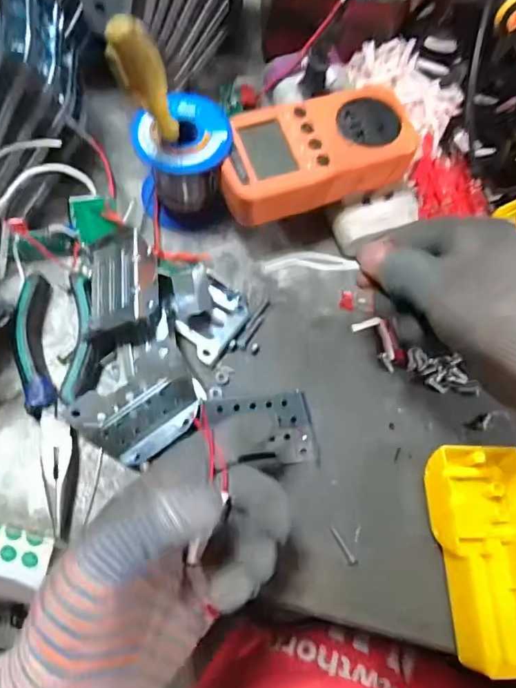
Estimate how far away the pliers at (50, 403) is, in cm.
29.3
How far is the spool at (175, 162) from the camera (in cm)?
33.3
